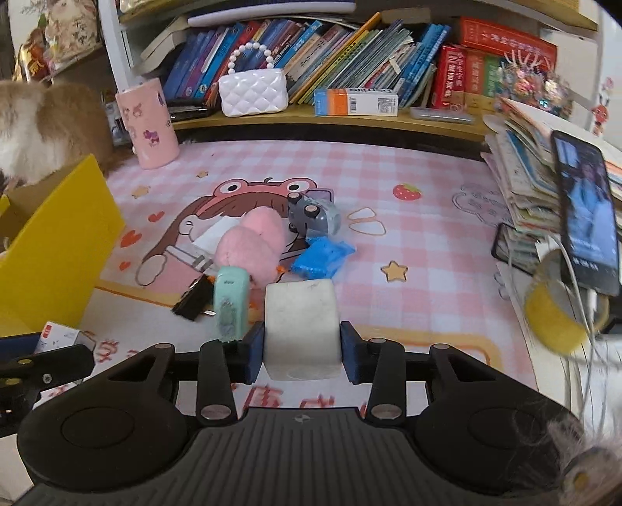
Question: Checking: how far is point (x=318, y=402) from my camera right now?
Answer: About 18.4 cm.

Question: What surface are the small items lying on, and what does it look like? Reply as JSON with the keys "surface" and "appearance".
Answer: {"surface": "desk covered with a mat", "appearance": "pink and white checks with a cartoon character"}

Question: For this photo, is point (x=304, y=142) or the white block @ (x=299, y=323) closer to the camera?
Answer: The white block @ (x=299, y=323).

Question: Which of point (x=532, y=378) or point (x=85, y=347) is the shorter distance from the camera?
Answer: Point (x=85, y=347).

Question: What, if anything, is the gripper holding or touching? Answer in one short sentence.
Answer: The gripper is holding a white rectangular block between its jaws.

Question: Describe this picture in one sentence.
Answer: A black gripper reaches over a cluttered desk with a pink checked cartoon mat, with a shelf of books behind it, a pink cup and a yellow box on the left, and a phone and a stack of papers on the right.

